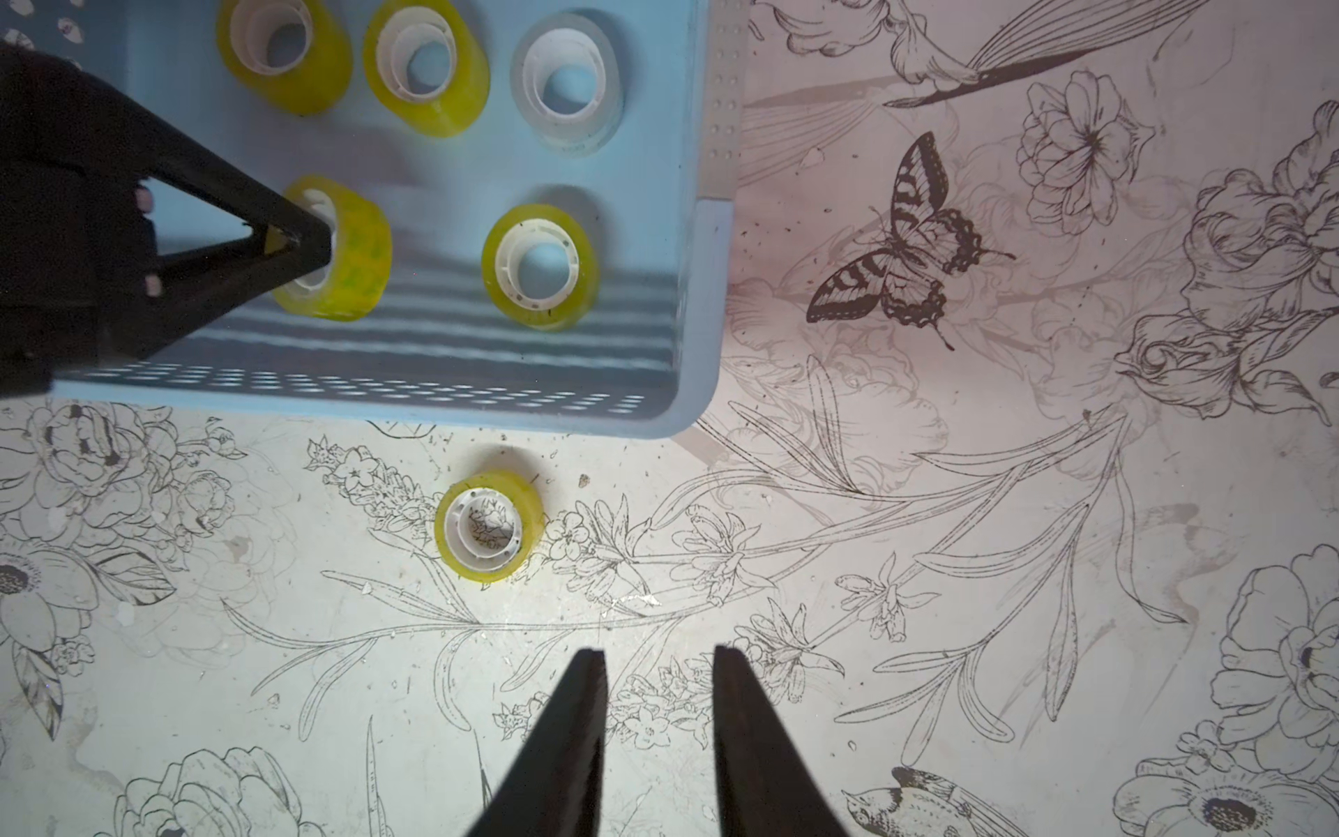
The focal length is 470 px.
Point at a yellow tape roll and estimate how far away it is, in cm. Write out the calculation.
Pixel: (434, 109)
Edges: (376, 96), (472, 36)
Apparent span = √((472 - 376)² + (96 - 36)²) = 113 px
Physical span ≈ 4.7 cm
Distance = focal length × physical span / apparent span = 470 × 4.7 / 113 = 19.5 cm
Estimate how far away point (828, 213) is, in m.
0.213
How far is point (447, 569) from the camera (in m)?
0.231
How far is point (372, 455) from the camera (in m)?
0.231
